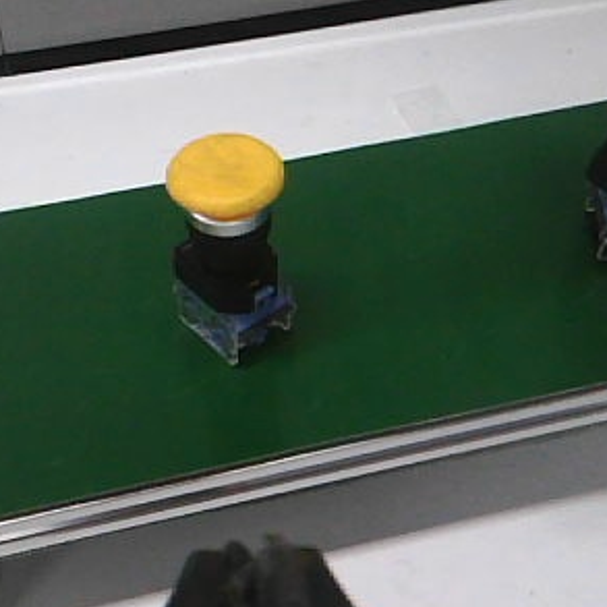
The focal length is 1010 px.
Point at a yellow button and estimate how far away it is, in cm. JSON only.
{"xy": [224, 179], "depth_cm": 30.5}
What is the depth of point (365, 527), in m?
0.40
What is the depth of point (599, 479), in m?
0.41
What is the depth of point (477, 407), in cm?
35.0
